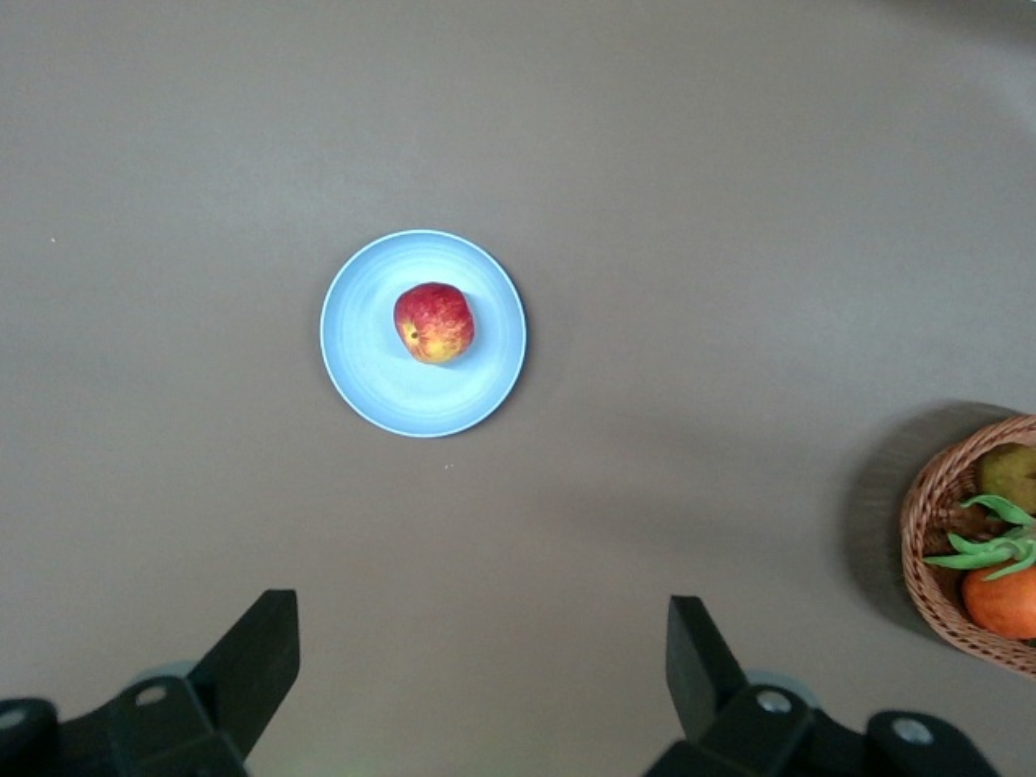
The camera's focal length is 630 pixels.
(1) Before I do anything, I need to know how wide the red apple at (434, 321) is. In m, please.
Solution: The red apple at (434, 321): about 0.067 meters.
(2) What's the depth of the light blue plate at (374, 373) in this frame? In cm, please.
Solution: 62.5 centimeters.
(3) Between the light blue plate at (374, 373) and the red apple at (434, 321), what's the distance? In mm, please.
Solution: approx 111 millimeters
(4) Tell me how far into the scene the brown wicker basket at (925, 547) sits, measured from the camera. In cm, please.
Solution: Maybe 60.6 centimeters.
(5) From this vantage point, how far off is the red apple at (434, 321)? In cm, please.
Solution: Looks like 55.0 centimeters.
